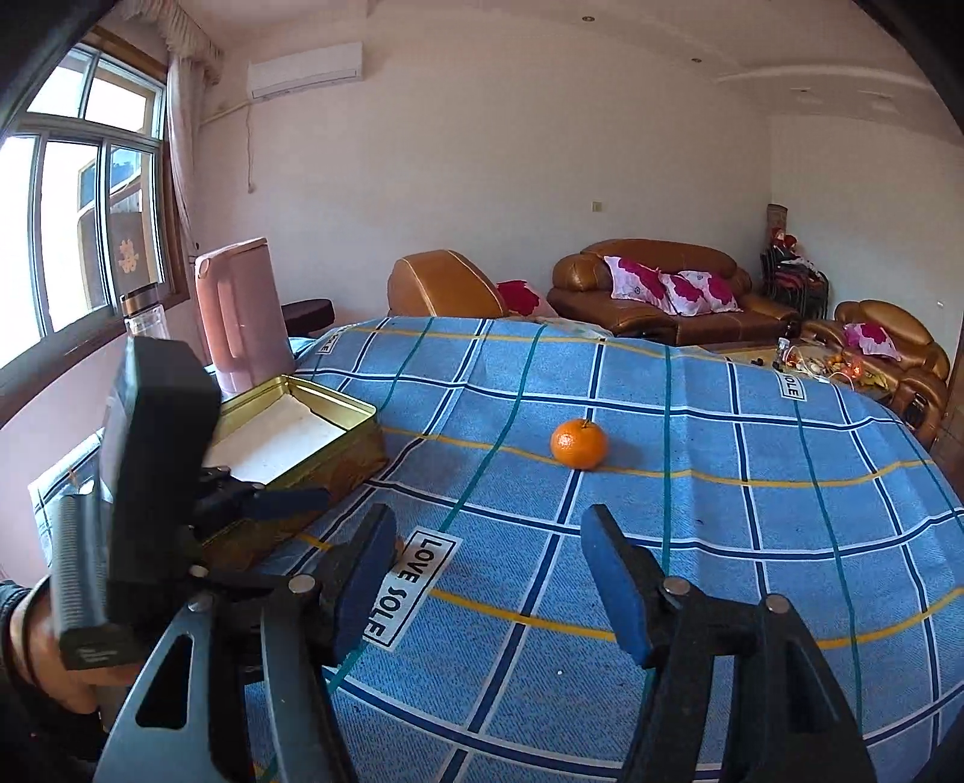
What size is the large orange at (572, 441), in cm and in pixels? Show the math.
Real span ≈ 4.9 cm
Endpoints: (552, 435), (606, 452)
Span in the image = √((606 - 552)² + (452 - 435)²) = 57 px
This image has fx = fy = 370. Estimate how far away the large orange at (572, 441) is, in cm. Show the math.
Distance from the camera = focal length × real span / span in the image = 370 × 4.9 / 57 = 31.8 cm
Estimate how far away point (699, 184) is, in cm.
255.8
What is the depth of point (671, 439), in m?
0.319
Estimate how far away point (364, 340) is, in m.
0.502
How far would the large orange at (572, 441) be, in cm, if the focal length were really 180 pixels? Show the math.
Distance from the camera = focal length × real span / span in the image = 180 × 4.9 / 57 = 15.5 cm
